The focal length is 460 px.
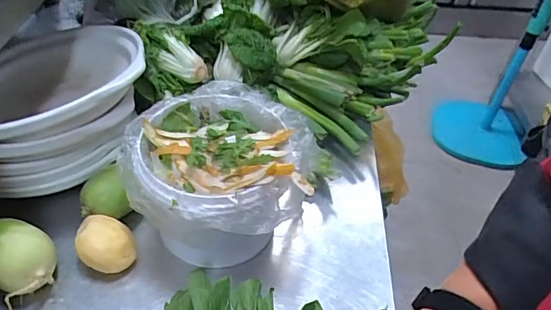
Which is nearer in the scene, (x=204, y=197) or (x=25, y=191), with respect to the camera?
(x=204, y=197)

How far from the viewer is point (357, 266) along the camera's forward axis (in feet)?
2.166

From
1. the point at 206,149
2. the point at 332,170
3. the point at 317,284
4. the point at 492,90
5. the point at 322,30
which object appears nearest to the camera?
the point at 206,149

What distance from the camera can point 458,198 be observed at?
78.03 inches

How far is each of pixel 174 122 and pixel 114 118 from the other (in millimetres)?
84

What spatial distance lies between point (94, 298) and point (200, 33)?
17.79 inches

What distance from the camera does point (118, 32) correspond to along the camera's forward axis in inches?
28.36

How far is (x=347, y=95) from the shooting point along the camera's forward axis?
815 mm

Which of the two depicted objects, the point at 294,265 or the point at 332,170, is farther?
the point at 332,170

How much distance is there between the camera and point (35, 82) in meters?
0.709

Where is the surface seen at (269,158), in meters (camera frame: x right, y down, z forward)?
(-0.009, 0.005, 0.550)

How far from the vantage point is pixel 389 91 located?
92.5 cm

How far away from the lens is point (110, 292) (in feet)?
1.945

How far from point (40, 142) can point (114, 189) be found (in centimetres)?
11.9

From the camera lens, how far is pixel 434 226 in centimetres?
187.2

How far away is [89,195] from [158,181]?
0.520 ft

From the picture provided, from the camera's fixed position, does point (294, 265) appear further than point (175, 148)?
Yes

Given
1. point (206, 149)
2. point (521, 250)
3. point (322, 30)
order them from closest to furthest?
point (521, 250) < point (206, 149) < point (322, 30)

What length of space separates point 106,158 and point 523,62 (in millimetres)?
2168

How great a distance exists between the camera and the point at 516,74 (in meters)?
2.300

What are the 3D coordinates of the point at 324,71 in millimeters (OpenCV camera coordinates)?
(87, -153, 870)

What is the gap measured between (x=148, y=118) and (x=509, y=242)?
433 millimetres

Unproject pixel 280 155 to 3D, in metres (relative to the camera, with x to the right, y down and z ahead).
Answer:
(0.005, 0.001, 0.553)
